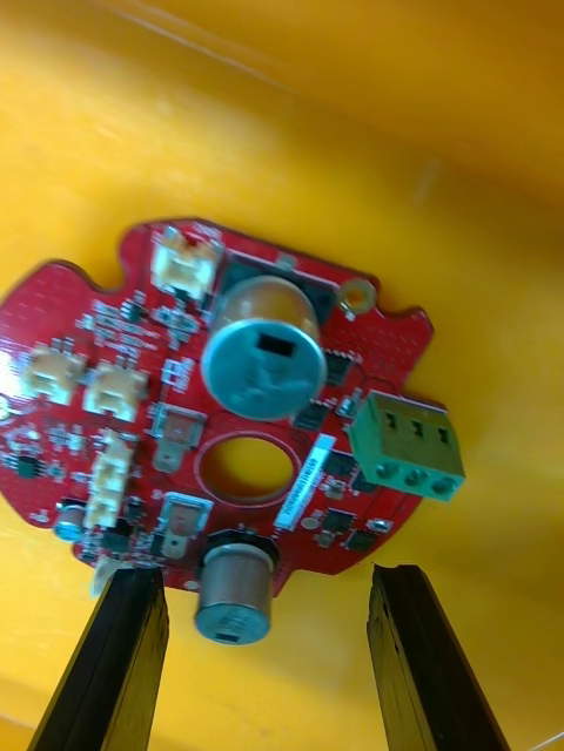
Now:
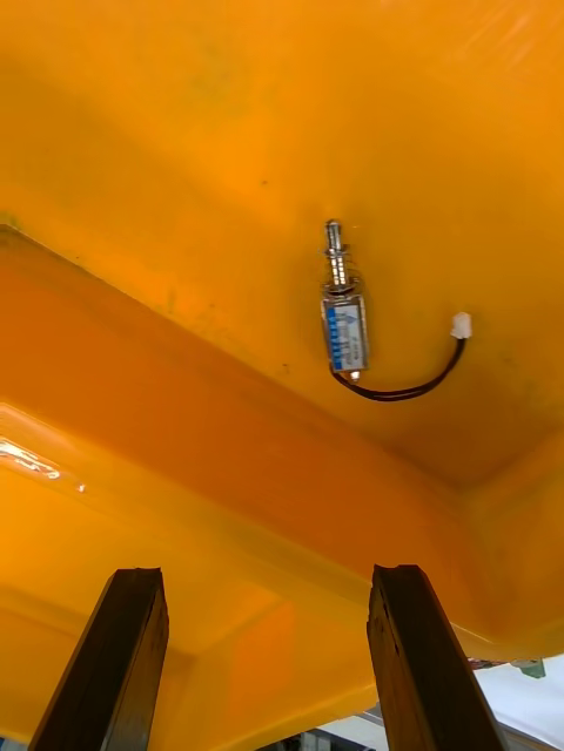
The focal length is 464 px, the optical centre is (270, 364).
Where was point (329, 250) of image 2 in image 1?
out of view
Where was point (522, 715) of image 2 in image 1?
out of view
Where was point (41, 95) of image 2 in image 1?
out of view
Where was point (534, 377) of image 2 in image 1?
out of view
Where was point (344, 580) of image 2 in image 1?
out of view
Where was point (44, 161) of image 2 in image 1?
out of view
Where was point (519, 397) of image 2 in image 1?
out of view
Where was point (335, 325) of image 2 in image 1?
out of view
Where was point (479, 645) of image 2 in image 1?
out of view
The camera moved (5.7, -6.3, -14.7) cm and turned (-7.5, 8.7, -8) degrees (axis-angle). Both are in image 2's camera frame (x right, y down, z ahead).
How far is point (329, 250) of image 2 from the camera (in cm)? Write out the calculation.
In image 1: out of view, so can't triangulate
Depth by eye ≈ 15.3 cm
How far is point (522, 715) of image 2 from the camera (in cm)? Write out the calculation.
In image 1: out of view, so can't triangulate
Depth by eye ≈ 34.3 cm
